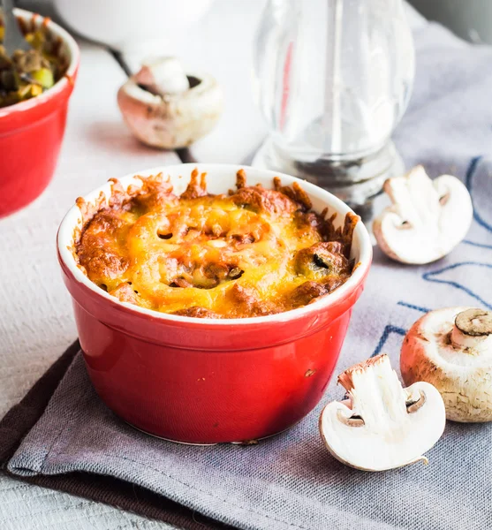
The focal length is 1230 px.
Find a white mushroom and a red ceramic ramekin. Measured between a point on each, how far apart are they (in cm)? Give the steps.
White mushroom: pixel (382, 419), depth: about 37.0 cm
Red ceramic ramekin: pixel (211, 350), depth: about 35.7 cm
Gap across the image: about 5.5 cm
Depth gap = 37.0 - 35.7 = 1.3 cm
Total distance = sqrt(gap across the image^2 + depth gap^2) = sqrt(5.5^2 + 1.3^2) = 5.7 cm
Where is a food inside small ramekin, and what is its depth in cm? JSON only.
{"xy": [213, 246], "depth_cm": 39.4}
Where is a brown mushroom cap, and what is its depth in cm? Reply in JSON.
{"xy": [171, 112], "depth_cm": 52.9}
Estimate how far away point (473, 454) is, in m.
0.385
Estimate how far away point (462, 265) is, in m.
0.475
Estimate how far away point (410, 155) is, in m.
0.543
